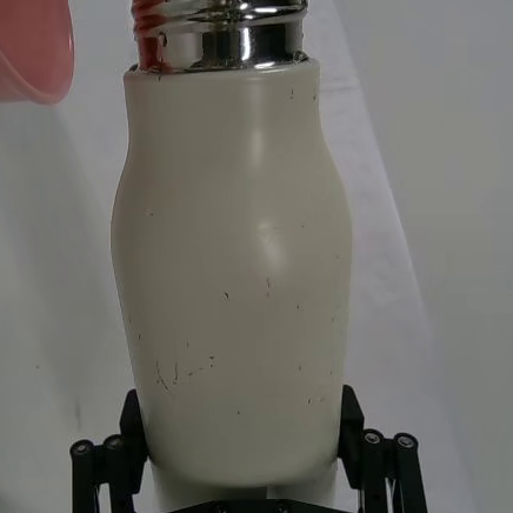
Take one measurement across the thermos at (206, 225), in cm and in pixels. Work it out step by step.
Physical size ≈ 6.1 cm
Edges: (111, 225), (351, 225)
Size in the image = 351 − 111 = 240 px
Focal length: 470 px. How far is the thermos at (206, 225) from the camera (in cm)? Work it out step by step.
Distance from the camera = focal length × physical size / size in the image = 470 × 6.1 / 240 = 11.9 cm
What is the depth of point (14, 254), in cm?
24.9
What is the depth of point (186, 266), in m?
0.108
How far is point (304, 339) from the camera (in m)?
0.118
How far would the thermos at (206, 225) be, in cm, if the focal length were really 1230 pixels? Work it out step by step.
Distance from the camera = focal length × physical size / size in the image = 1230 × 6.1 / 240 = 31.3 cm
